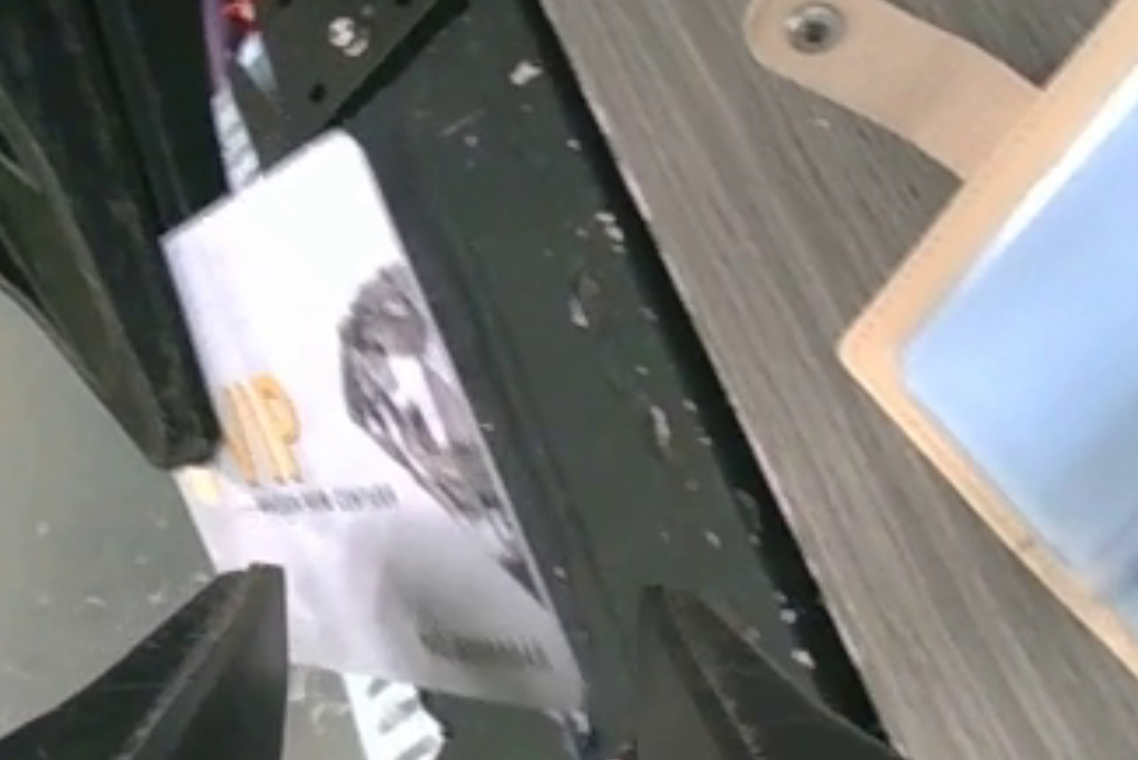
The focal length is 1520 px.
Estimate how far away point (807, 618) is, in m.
0.304
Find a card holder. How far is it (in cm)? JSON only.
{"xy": [1090, 236], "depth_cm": 26.5}
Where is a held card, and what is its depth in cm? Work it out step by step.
Location: (341, 415)
Edge pixels: (223, 202), (426, 687)
Apparent size = √((426 - 223)² + (687 - 202)²) = 526 px
Real size ≈ 5.3 cm
Depth = focal length · real size / apparent size = 1520 · 5.3 / 526 = 15.3 cm
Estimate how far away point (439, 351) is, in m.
0.131
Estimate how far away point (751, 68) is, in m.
0.334
